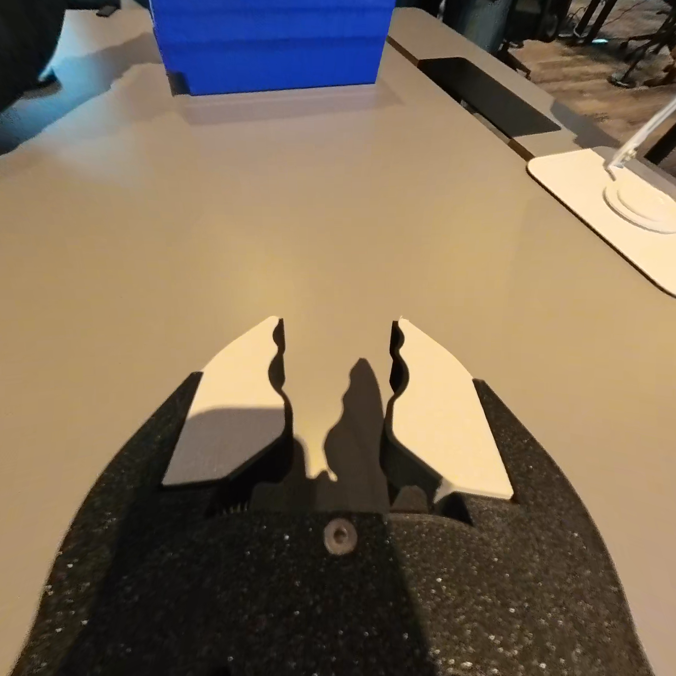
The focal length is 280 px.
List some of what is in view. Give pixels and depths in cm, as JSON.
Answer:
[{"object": "bin", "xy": [270, 47], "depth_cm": 34.9}, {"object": "bare worktop", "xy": [256, 219], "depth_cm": 26.4}]

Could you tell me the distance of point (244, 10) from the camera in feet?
1.03

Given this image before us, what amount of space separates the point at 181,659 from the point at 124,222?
30.5cm

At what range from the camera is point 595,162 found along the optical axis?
35.5 centimetres

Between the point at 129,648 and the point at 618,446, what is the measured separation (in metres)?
0.26

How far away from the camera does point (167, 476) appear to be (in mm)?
61

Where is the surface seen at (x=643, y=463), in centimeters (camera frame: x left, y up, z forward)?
(-19.5, -8.0, 18.1)

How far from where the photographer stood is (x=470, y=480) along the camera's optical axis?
0.06m

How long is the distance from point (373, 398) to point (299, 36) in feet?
1.47

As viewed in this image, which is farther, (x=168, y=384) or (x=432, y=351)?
(x=168, y=384)

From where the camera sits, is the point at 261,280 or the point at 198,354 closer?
the point at 198,354

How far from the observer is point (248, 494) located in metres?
0.07

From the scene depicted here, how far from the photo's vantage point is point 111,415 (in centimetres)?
17.0

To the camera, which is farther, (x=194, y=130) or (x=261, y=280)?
(x=194, y=130)

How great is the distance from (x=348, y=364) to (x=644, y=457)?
200 mm

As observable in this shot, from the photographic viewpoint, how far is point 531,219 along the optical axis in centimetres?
29.6

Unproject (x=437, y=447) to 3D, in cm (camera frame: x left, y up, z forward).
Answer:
(-2.4, -2.6, 6.8)

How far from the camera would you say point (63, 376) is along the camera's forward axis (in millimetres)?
180
